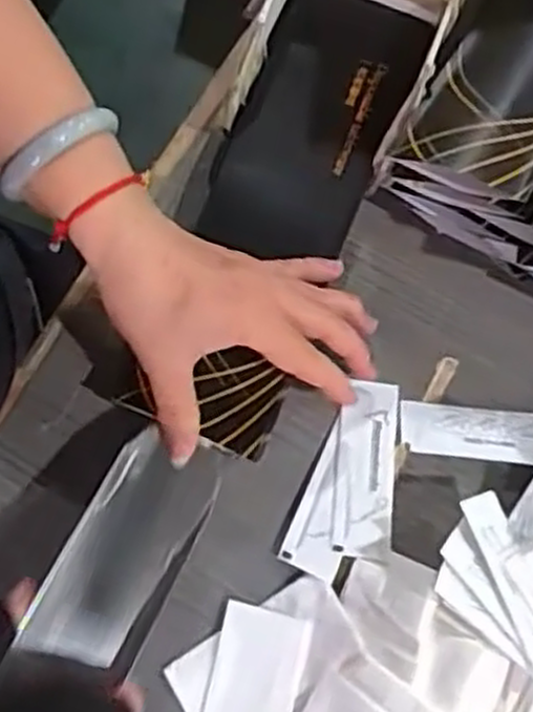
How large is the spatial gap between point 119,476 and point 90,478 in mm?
43

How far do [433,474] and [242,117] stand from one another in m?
0.23

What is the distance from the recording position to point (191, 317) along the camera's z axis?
0.39m

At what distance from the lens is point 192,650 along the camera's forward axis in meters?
0.44

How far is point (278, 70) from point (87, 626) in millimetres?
330

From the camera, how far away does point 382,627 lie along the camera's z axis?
0.42 metres

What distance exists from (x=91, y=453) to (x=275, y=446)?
102 mm

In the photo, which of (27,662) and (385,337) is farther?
(385,337)

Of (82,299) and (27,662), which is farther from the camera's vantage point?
(82,299)

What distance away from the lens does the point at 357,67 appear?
48.0 centimetres

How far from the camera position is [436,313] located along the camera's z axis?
0.48 metres

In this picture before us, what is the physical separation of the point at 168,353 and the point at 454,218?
0.575 feet

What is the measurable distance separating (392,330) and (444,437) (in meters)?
0.07

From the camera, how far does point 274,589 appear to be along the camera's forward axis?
448mm

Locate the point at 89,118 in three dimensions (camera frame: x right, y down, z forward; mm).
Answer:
(-87, -117, 398)

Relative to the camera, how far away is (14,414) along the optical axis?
1.526ft

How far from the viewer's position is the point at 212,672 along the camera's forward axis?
1.445 feet

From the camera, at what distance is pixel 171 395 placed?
414 millimetres

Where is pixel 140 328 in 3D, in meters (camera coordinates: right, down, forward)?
(-0.061, -0.014, 0.401)

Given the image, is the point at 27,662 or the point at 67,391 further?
the point at 67,391

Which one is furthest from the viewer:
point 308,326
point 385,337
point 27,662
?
point 385,337

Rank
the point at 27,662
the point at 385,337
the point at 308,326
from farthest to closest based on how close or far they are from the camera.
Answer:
the point at 385,337 > the point at 308,326 > the point at 27,662

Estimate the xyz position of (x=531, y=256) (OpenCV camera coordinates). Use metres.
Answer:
(0.138, -0.052, 0.436)
